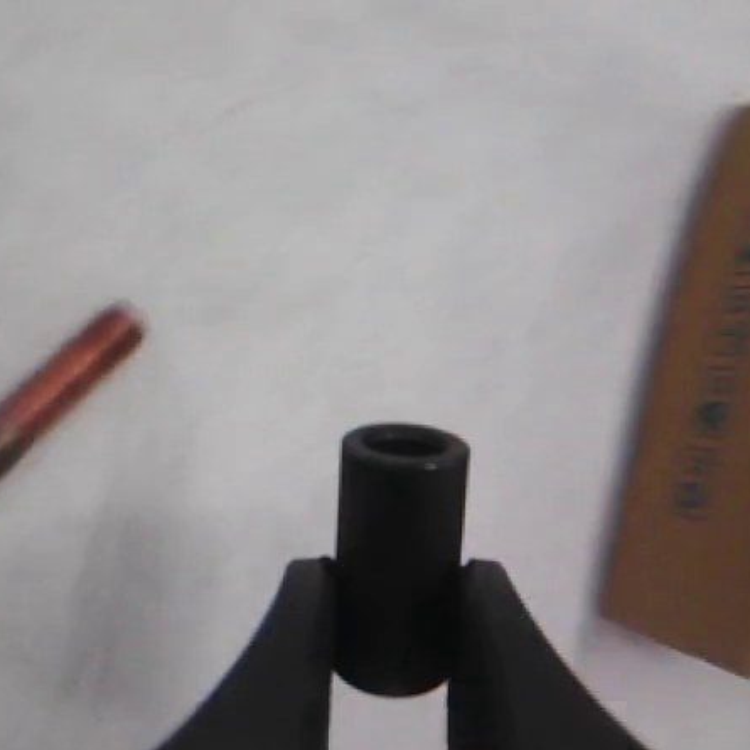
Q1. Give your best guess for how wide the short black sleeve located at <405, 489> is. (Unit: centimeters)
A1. 1.6 centimeters

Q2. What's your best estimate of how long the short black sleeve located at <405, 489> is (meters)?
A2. 0.037 meters

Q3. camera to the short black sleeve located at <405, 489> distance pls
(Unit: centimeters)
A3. 10.4 centimeters

